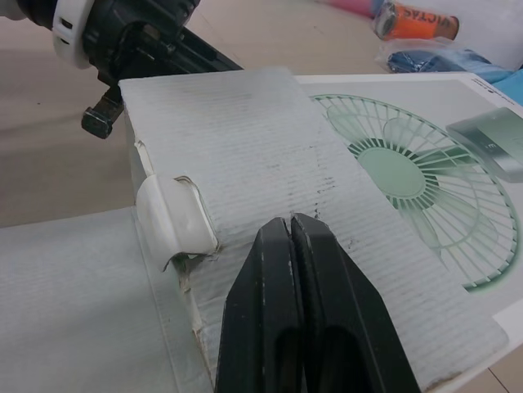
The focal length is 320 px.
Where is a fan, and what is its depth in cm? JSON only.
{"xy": [444, 191], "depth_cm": 13.5}
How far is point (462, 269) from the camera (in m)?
0.111
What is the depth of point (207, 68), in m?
0.163
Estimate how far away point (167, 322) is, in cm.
15.1
